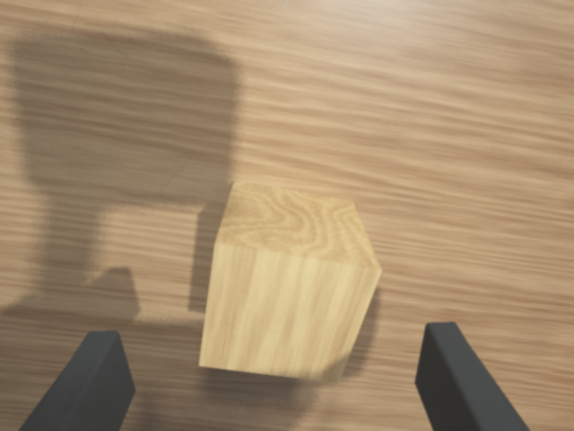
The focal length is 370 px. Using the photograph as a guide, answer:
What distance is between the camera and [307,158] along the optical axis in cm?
11.8

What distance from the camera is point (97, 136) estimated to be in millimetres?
114

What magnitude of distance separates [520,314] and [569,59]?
0.318 ft

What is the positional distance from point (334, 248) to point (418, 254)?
5.6 cm

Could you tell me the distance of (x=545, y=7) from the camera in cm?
10.0

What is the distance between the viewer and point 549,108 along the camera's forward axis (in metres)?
0.112

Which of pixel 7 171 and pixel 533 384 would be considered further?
pixel 533 384

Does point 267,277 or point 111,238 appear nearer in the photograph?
point 267,277

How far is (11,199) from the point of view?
123 millimetres

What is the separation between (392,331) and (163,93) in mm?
124

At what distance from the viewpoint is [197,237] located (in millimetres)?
130

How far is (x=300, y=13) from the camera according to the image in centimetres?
10.0

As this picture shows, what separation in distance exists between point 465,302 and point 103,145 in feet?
0.472

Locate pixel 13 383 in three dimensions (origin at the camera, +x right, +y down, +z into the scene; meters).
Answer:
(-0.121, 0.075, 0.162)

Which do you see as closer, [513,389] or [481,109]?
[481,109]

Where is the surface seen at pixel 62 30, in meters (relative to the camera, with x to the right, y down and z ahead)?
(-0.062, -0.051, 0.100)

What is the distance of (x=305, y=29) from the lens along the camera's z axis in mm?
101

